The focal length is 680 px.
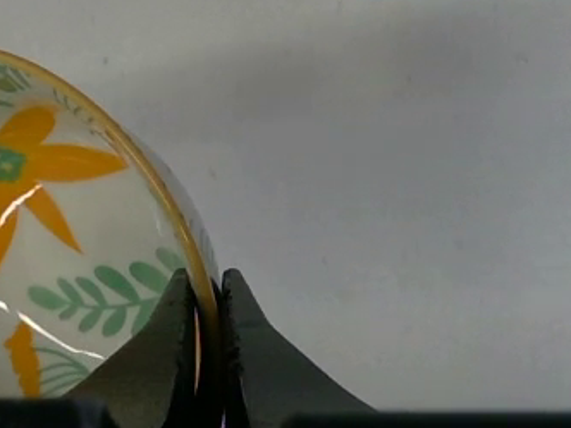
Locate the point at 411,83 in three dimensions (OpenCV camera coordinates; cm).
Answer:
(5.3, -5.5, 28.9)

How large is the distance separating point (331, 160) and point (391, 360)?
0.318ft

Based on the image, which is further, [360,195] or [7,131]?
[360,195]

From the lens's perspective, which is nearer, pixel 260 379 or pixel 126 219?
pixel 260 379

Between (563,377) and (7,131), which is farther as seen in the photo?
(563,377)

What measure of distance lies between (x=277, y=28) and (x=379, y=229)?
0.326ft

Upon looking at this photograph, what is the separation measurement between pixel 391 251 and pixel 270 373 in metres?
0.22

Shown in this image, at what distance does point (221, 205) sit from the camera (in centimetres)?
31.8

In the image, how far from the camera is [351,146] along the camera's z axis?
301 millimetres

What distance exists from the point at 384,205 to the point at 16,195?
0.17m

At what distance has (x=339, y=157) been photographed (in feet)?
0.99

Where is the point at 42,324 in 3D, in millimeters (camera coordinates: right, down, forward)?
(-69, 31, 188)

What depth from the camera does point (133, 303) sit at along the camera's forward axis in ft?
0.60

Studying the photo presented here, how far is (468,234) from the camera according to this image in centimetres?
30.0

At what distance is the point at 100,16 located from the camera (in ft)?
1.01

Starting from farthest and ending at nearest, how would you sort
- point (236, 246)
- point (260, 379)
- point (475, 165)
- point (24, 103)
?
point (236, 246) → point (475, 165) → point (24, 103) → point (260, 379)

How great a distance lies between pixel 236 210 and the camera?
31.8 centimetres

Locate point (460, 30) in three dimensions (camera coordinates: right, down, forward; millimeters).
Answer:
(71, -75, 281)

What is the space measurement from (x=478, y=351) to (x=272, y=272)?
0.322 ft

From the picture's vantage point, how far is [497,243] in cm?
29.9

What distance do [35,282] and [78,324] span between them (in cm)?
1.7

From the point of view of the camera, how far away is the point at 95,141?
0.575 feet

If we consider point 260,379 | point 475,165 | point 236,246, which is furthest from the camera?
point 236,246
